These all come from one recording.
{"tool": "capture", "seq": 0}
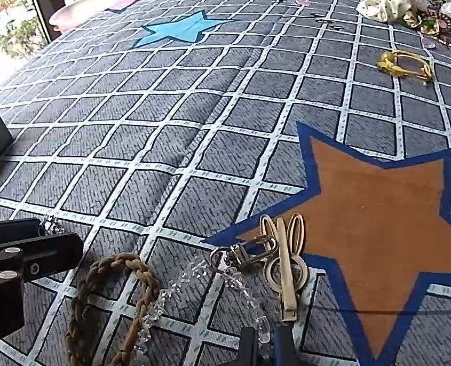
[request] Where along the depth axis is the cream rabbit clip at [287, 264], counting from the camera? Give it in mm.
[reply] 139 millimeters
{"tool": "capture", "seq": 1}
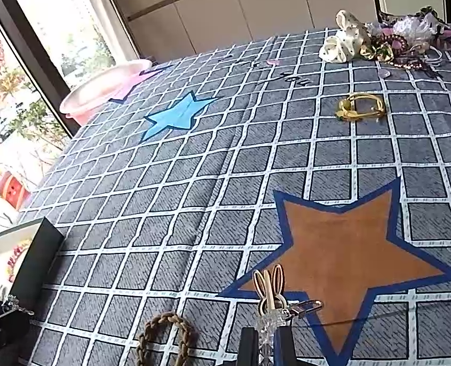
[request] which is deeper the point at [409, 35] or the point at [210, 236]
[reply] the point at [409, 35]
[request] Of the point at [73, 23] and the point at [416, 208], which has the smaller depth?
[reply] the point at [416, 208]
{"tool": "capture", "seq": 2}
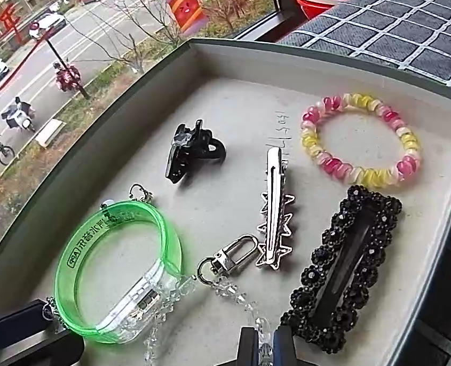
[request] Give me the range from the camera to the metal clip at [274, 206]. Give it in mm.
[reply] 154 millimeters
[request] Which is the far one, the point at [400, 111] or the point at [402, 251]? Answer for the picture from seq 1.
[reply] the point at [400, 111]
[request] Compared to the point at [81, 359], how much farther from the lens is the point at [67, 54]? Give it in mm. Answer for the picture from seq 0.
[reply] 285 millimeters
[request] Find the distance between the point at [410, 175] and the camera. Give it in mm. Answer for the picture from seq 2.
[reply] 152 millimeters
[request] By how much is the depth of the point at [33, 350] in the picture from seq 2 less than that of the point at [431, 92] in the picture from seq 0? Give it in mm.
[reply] 119 millimeters
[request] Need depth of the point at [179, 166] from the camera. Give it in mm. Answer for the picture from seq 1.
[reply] 369 millimeters
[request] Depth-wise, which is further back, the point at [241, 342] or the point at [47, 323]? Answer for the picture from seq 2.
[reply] the point at [47, 323]
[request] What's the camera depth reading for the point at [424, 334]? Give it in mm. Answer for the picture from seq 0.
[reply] 109 millimeters
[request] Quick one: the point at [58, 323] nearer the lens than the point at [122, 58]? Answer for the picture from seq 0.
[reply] yes
